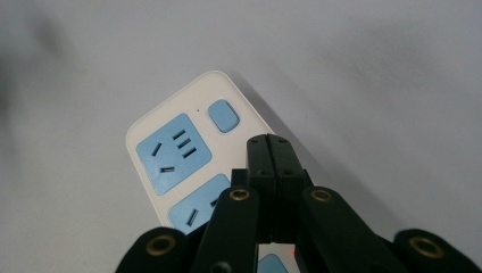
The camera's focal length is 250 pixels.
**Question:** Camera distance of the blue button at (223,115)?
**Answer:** It's 12.9 cm away.

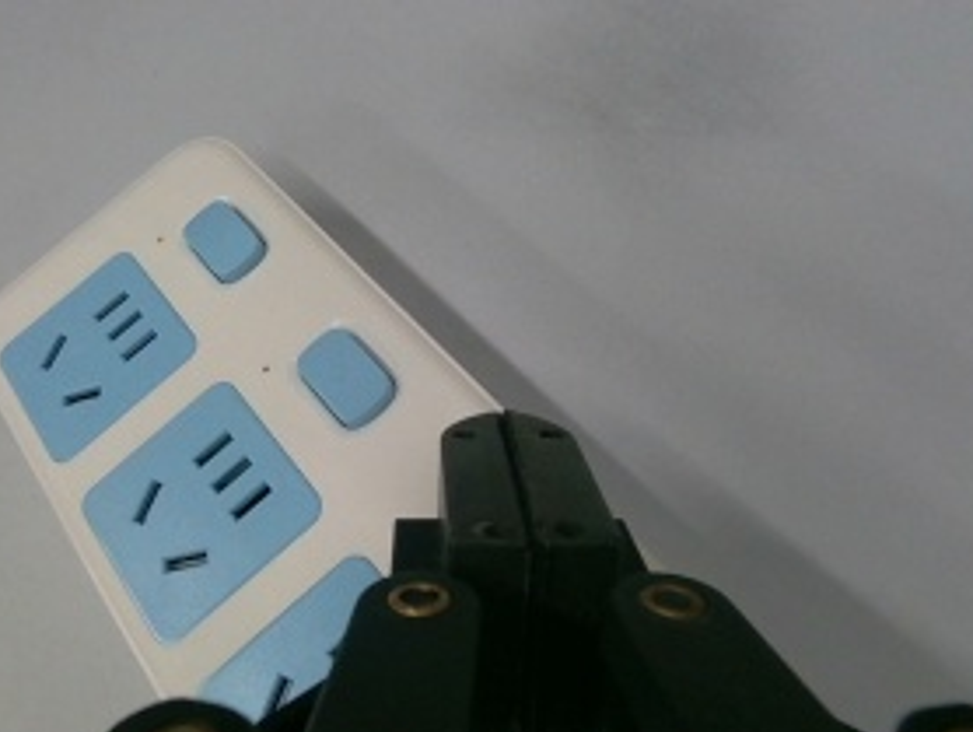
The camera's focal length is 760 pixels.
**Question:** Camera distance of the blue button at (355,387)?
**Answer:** It's 12.7 cm away.

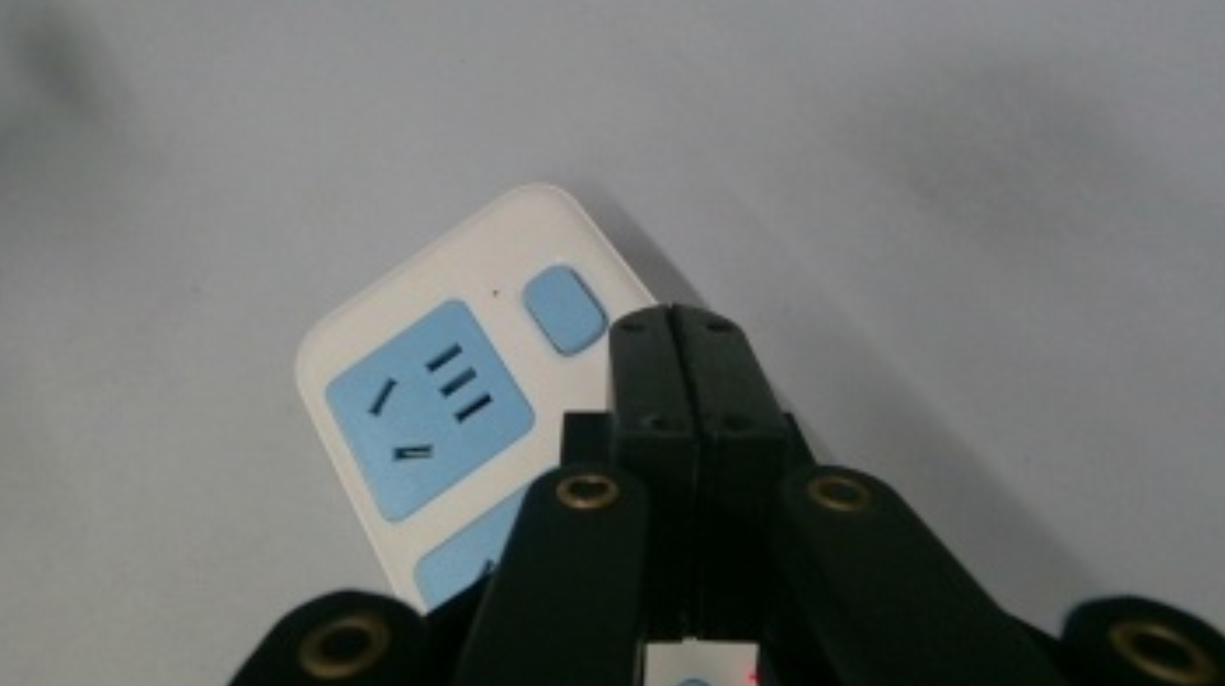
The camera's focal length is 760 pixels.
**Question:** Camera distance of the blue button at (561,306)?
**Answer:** It's 15.0 cm away.

